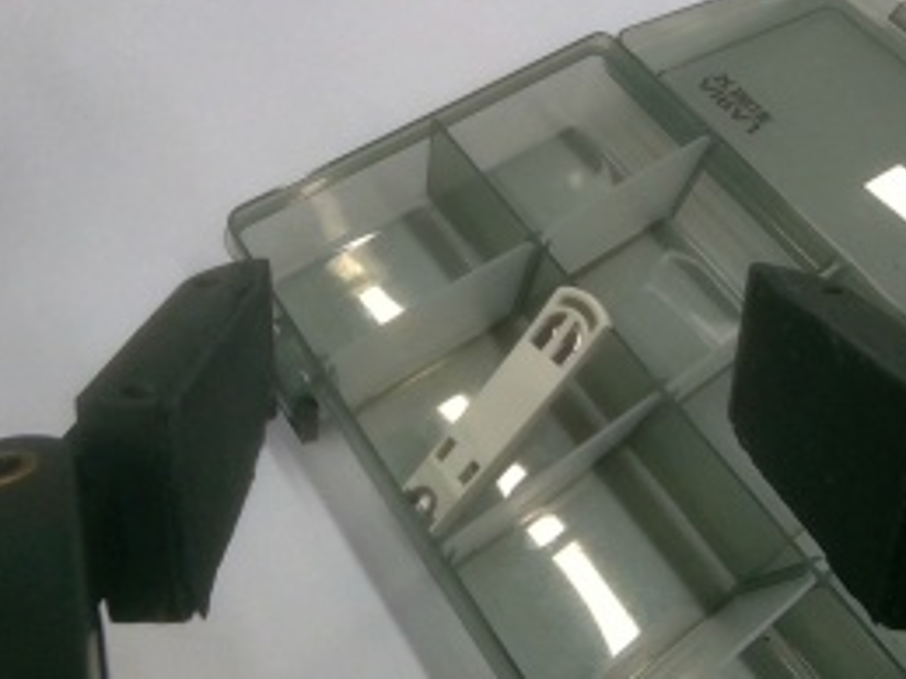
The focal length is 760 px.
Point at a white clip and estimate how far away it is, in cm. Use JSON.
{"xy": [459, 467], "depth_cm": 18.2}
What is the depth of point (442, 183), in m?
0.225
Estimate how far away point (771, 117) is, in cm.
26.5
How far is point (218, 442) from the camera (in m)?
0.079
